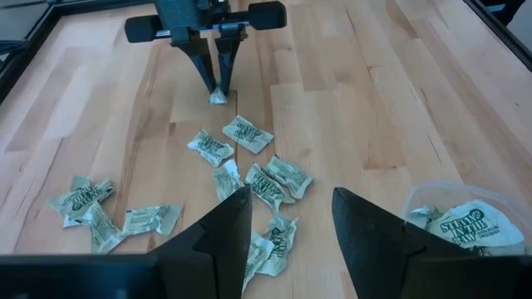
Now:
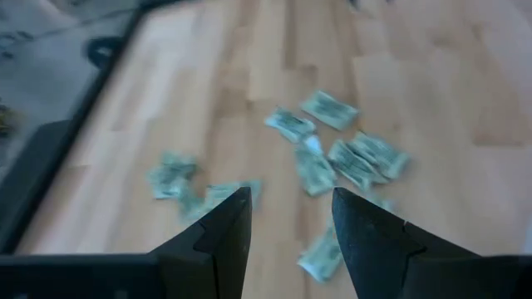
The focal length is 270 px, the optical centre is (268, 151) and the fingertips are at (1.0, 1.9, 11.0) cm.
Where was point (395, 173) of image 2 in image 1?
[301, 194]
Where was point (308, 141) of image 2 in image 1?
[228, 165]
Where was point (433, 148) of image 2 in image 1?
[333, 171]
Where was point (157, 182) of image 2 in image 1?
[68, 208]
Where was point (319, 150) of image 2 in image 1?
[237, 174]
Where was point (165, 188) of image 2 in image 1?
[76, 215]
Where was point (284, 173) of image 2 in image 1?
[204, 196]
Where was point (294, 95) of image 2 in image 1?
[216, 118]
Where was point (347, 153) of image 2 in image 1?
[262, 176]
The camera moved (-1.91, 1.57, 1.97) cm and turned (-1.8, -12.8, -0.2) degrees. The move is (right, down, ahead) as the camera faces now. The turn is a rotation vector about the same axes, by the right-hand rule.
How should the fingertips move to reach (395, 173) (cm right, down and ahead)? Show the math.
In image 1: (301, 194)
Lens distortion: small
With the camera's turn undone = (301, 194) rotated by (1.8, 12.8, 0.2) degrees = (365, 188)
Disparity in x = 365 − 395 = -30 px
Pixels from centre = 365 − 268 = 97 px
Depth = (focal length × move right − pixels from centre × move ahead) ÷ disparity = (270 × (-1.91) − 97 × 1.97) ÷ (-30) = (-515.7 − 191.09) ÷ (-30) = -706.79 ÷ (-30) = 23.6 cm
Right of the camera = (x − centre x) × depth ÷ focal length = (395 − 268) × 23.6 ÷ 270 = 11.1 cm
Down from the camera = (y − centre y) × depth ÷ focal length = (173 − 151) × 23.6 ÷ 270 = 1.9 cm
Offset = (right, down, depth) − fingertips = (11.1, 1.9, 23.6) − (1.0, 1.9, 11.0) = (10.1, 0.0, 12.6) cm
Between the fingers? no
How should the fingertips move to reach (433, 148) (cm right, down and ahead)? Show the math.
In image 1: (333, 171)
Lens distortion: small
With the camera's turn undone = (333, 171) rotated by (1.8, 12.8, 0.2) degrees = (401, 164)
Disparity in x = 401 − 433 = -32 px
Pixels from centre = 401 − 268 = 133 px
Depth = (focal length × move right − pixels from centre × move ahead) ÷ disparity = (270 × (-1.91) − 133 × 1.97) ÷ (-32) = (-515.7 − 262.01) ÷ (-32) = -777.71 ÷ (-32) = 24.3 cm
Right of the camera ≈ 15.0 cm
Down from the camera ≈ -0.3 cm
Offset = (right, down, depth) − fingertips = (15.0, -0.3, 24.3) − (1.0, 1.9, 11.0) = (14.0, -2.2, 13.3) cm
Between the fingers? no
